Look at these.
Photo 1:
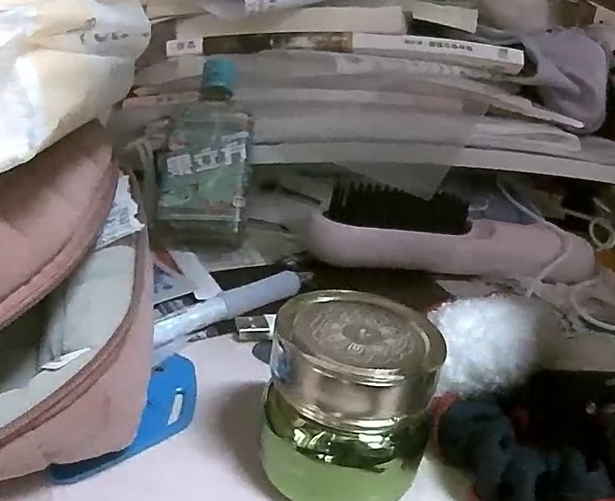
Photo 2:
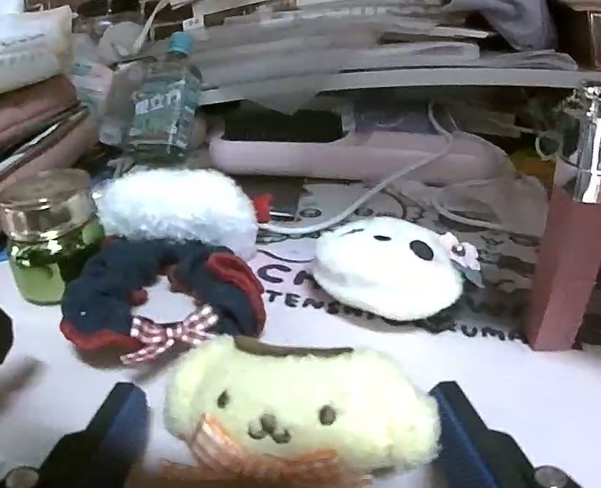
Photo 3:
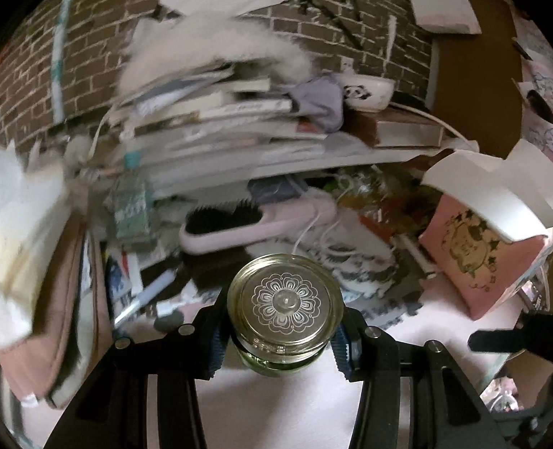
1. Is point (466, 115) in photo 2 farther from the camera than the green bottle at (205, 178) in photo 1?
Yes.
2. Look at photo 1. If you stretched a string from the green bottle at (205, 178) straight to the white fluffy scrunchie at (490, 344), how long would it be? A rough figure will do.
Around 0.19 metres.
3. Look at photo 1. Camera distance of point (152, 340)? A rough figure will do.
Around 0.15 metres.
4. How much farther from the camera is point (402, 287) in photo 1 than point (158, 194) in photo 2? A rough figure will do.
0.10 metres.
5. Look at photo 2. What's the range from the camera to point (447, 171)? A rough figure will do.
Around 0.28 metres.
